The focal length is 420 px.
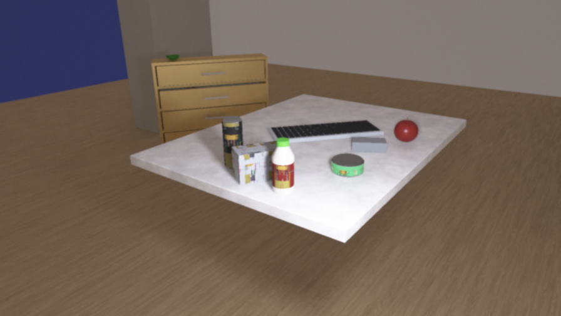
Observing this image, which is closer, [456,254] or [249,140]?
[249,140]

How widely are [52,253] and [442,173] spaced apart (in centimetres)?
227.2

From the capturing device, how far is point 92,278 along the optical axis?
69.57 inches

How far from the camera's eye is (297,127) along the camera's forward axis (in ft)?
4.57

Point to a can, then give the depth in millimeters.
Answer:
(347, 165), 1050 millimeters

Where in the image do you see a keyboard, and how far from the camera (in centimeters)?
(325, 131), 135.2 centimeters

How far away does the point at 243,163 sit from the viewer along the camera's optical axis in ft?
3.30

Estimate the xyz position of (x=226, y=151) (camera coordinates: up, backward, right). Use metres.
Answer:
(0.017, -1.103, -0.143)

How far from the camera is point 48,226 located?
2161 millimetres

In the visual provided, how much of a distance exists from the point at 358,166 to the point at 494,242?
1.29 meters

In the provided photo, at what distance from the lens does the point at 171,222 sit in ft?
7.16

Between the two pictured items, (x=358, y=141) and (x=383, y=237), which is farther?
(x=383, y=237)

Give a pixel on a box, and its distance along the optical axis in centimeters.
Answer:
[253, 162], 101.4 centimeters

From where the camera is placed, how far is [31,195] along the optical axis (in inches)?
97.64

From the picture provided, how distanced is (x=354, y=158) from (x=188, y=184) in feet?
1.43

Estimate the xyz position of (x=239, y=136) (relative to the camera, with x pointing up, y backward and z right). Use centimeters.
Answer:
(5.6, -109.0, -10.7)

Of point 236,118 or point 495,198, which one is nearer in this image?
point 236,118

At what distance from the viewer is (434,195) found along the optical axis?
7.991 ft

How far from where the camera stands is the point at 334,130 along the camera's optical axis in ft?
4.47

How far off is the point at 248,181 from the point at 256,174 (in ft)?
0.09
